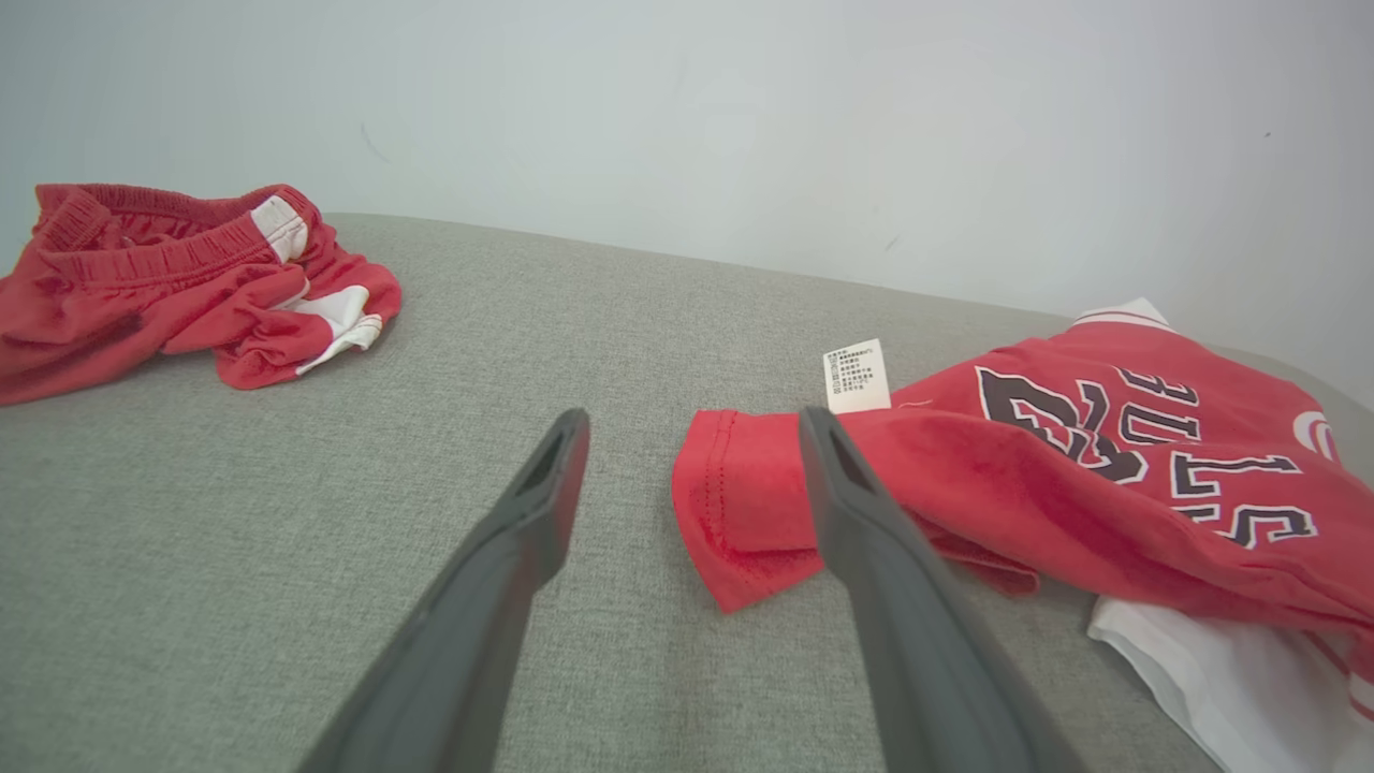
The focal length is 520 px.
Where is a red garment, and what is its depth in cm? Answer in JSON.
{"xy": [164, 272], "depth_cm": 23.4}
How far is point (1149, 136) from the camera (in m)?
0.559
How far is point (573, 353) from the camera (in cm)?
28.7
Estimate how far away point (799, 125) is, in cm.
55.6
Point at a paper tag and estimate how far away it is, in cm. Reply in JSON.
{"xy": [856, 372], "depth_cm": 23.4}
